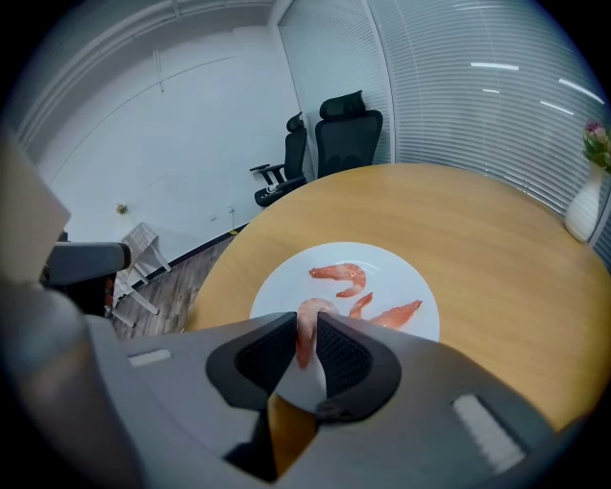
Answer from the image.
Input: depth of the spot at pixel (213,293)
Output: The depth is 6.0 inches.
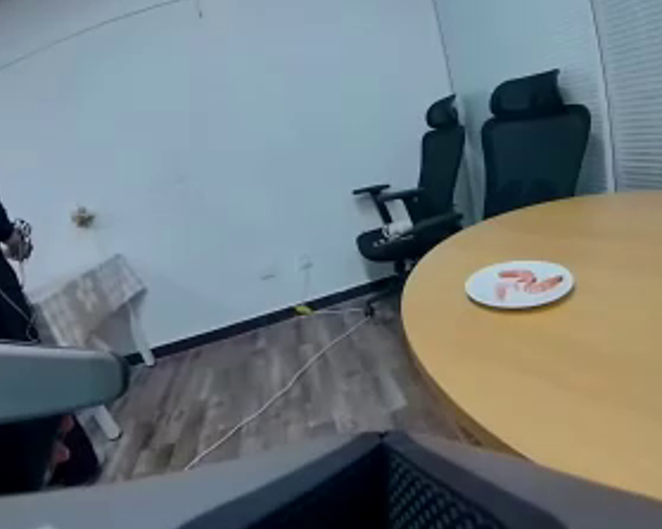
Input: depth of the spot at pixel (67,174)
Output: The depth is 74.6 inches.
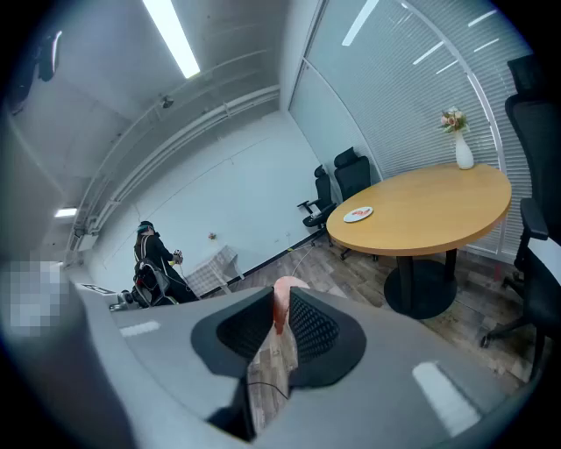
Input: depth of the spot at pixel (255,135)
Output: The depth is 82.6 inches.
